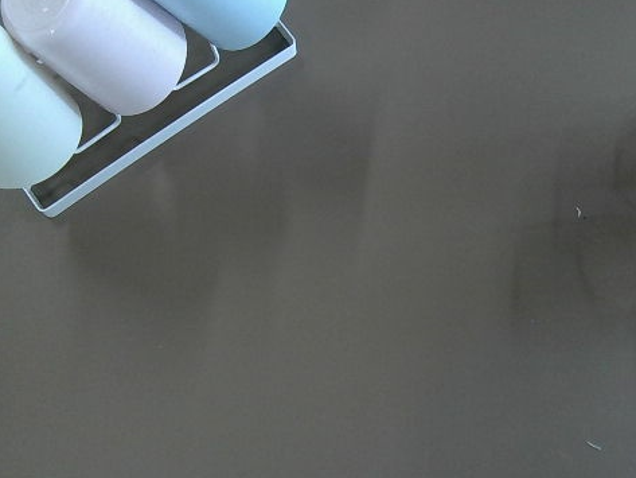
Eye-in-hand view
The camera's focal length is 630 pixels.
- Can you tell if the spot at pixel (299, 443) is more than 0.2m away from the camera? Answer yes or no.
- Yes.
